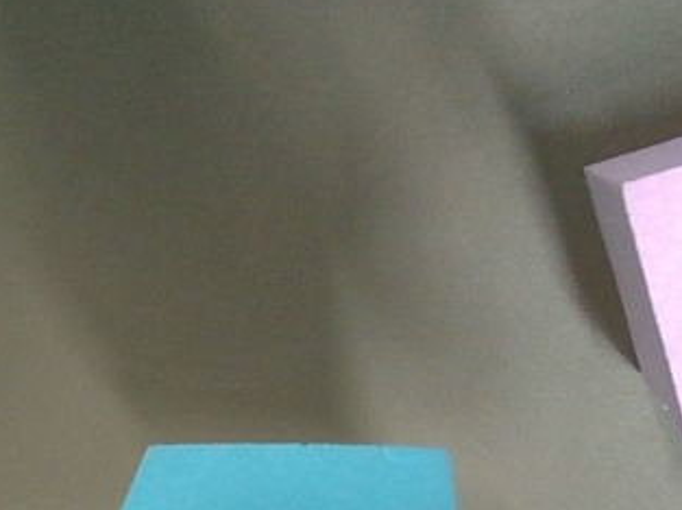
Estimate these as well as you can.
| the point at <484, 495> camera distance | 9.6 inches |
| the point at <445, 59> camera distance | 8.9 inches |
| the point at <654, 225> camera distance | 6.5 inches |
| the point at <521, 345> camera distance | 9.2 inches |
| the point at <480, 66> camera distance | 8.9 inches |
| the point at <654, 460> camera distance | 9.2 inches |
